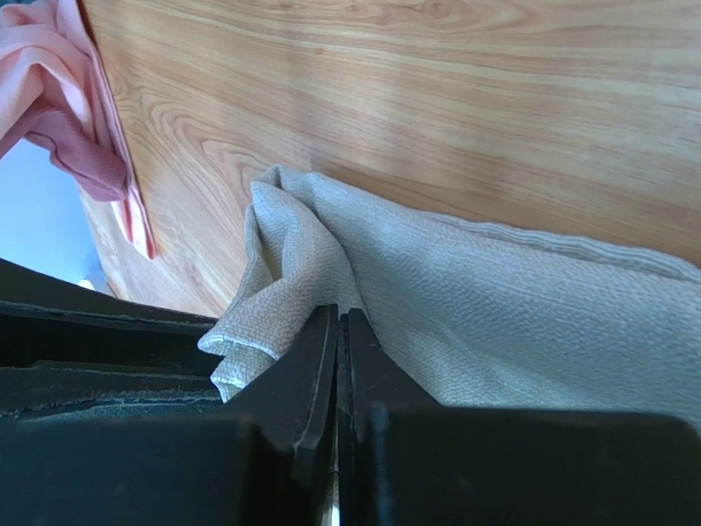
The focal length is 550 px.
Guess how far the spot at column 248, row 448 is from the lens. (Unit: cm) 3.6 cm
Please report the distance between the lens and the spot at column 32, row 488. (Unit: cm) 3.2 cm
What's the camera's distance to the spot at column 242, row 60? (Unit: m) 0.192 m
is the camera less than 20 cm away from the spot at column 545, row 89 yes
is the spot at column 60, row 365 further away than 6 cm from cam yes
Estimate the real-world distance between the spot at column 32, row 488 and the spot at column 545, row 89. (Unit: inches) 3.8 in
